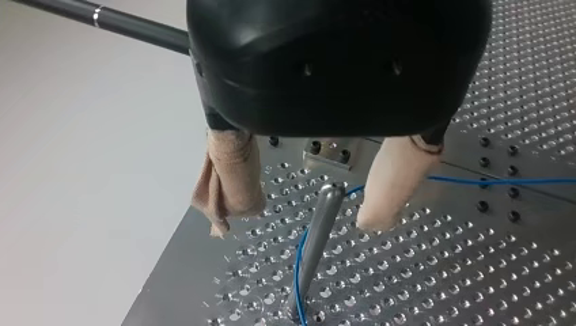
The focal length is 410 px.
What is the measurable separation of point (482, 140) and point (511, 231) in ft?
0.368

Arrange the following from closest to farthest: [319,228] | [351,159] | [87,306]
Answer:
[319,228]
[87,306]
[351,159]

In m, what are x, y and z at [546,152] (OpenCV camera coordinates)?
(0.280, -0.025, 0.456)

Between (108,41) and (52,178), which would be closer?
(52,178)

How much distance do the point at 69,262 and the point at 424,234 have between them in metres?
0.294

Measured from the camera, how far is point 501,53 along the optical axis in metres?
0.565

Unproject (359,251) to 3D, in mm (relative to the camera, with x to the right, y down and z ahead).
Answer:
(57, 65, 352)

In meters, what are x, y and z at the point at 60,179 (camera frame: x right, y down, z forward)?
(-0.202, 0.004, 0.361)

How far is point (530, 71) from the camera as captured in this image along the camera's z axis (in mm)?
549

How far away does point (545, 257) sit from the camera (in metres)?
0.375

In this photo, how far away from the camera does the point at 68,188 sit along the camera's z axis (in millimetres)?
357

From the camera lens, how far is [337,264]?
34.3 centimetres

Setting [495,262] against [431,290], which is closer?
[431,290]

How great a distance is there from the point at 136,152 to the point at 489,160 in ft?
1.175

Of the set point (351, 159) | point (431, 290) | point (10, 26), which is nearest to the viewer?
point (431, 290)

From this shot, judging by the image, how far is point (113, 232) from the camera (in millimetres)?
336

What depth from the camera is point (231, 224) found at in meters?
0.353

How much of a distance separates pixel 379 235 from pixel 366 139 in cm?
11.4

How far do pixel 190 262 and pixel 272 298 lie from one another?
70 millimetres

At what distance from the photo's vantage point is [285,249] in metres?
0.346

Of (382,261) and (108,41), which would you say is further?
(108,41)

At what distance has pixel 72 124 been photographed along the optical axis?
40.1cm

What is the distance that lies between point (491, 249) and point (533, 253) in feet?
0.126
